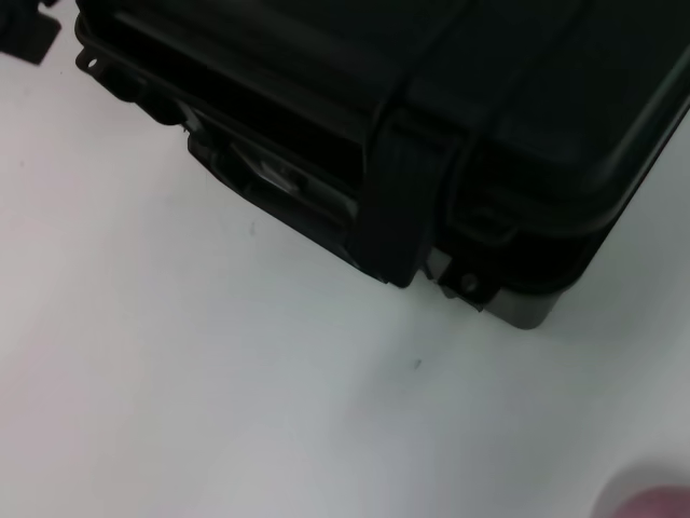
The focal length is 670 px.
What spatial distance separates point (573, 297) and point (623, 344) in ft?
0.099

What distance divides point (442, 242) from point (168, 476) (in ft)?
0.627

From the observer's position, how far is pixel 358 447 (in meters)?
0.318

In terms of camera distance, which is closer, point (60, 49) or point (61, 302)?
point (61, 302)

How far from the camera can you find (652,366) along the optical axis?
30.4 cm

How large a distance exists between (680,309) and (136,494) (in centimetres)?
27.4

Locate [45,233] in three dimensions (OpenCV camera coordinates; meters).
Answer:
(-0.163, -0.011, 0.391)

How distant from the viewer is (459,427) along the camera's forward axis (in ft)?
1.022

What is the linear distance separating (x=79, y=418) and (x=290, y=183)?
0.560 feet

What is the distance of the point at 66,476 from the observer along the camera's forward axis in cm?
34.6

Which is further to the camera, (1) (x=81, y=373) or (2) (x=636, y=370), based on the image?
(1) (x=81, y=373)

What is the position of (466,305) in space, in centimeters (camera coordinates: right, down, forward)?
(6.7, 2.6, 32.5)

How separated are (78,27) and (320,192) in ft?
0.421

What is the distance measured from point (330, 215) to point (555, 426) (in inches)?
5.57

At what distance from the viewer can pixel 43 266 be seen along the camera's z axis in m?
0.385

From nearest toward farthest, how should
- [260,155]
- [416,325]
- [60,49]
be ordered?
[260,155]
[416,325]
[60,49]

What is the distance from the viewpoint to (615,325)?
1.018 ft

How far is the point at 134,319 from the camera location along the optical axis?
364 millimetres

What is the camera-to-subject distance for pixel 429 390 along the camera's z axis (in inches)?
12.53

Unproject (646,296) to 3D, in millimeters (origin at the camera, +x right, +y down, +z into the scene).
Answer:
(147, 20, 311)

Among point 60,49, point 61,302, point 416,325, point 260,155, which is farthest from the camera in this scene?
point 60,49

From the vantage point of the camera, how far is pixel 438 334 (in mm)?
324

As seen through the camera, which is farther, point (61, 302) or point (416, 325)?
point (61, 302)
